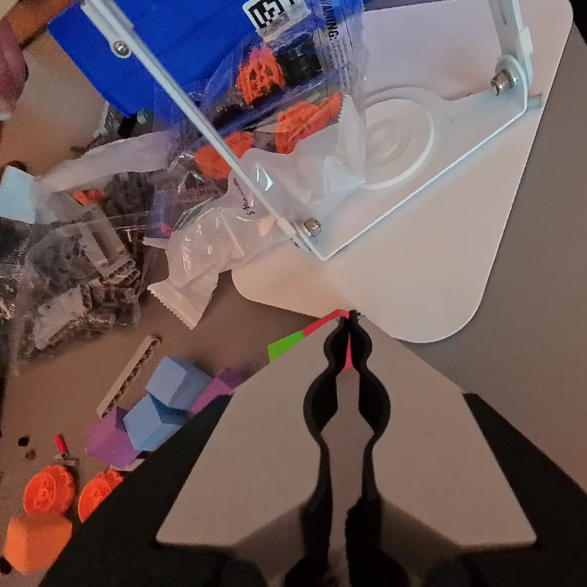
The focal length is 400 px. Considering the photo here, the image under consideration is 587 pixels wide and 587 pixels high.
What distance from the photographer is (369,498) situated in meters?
0.068

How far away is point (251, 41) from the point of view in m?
0.325

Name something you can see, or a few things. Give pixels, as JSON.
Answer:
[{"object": "red cube", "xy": [324, 321]}]

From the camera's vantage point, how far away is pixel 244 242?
10.29 inches

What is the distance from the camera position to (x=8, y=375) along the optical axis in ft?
1.288

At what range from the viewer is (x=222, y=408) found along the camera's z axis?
91 millimetres

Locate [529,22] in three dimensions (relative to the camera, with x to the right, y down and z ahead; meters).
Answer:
(0.140, -0.155, 0.245)

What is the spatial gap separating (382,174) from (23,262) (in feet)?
1.150

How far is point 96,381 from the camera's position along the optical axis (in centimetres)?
33.0

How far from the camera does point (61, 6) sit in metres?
0.633

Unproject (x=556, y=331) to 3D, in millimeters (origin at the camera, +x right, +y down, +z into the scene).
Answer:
(125, 18, 173)

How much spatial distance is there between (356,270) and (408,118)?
97 mm

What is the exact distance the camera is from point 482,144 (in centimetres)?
22.9

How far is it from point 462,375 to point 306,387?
125mm

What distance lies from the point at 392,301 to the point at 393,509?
16.6cm
